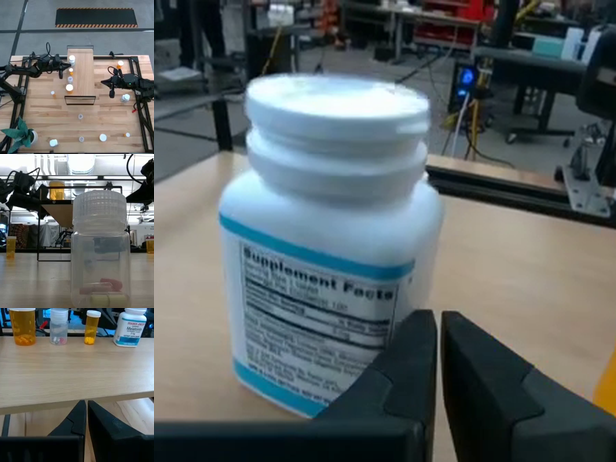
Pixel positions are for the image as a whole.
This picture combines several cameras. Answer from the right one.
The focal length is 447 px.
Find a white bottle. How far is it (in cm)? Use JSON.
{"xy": [329, 261], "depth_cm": 9.0}
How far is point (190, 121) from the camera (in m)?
3.384
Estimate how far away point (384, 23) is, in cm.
468.7
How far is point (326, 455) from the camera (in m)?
0.035
